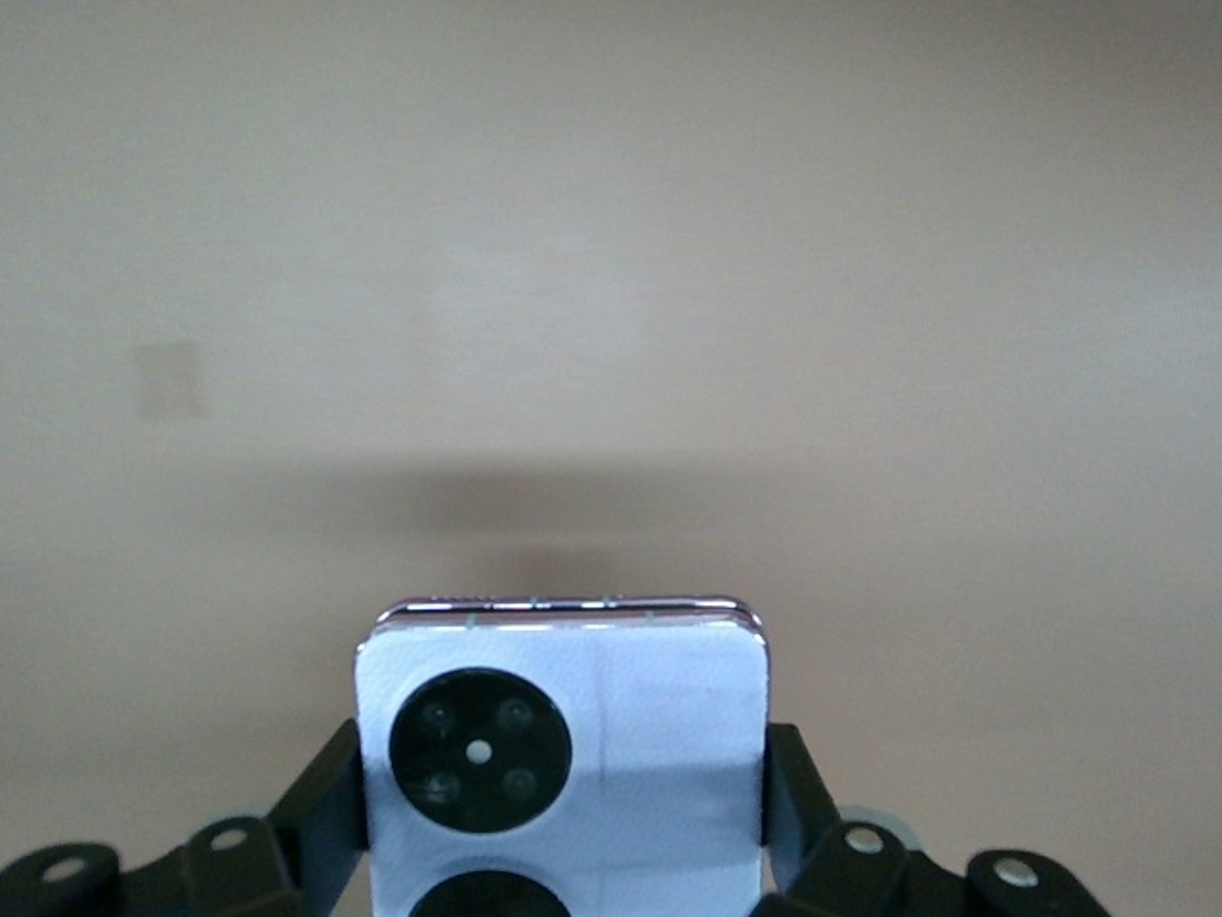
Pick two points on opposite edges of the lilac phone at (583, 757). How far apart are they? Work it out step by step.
Real size ~ 7.3 cm
Endpoints: (363, 757), (762, 757)
Size in the image = 762 - 363 = 399 px
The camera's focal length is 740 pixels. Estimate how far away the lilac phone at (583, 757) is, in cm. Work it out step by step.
Depth = focal length * real size / size in the image = 740 * 7.3 / 399 = 13.5 cm
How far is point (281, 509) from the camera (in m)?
0.297
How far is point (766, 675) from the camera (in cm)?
13.5
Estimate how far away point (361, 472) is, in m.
0.300
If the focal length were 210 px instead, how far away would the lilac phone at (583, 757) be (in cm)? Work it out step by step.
Depth = focal length * real size / size in the image = 210 * 7.3 / 399 = 3.8 cm
